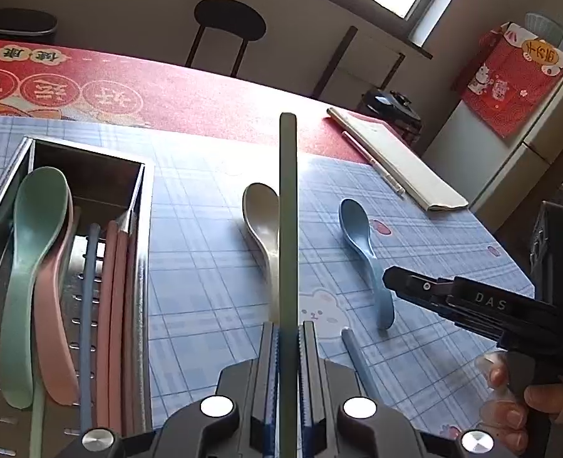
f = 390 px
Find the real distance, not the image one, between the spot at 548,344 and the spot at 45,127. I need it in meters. 0.420 meters.
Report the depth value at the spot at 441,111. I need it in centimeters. 201.1 centimeters.
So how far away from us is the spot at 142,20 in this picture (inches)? 40.8 inches.
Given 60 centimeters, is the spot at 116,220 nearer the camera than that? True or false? True.
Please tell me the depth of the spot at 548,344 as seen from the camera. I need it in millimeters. 186 millimeters.
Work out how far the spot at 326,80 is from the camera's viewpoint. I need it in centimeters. 154.6 centimeters.
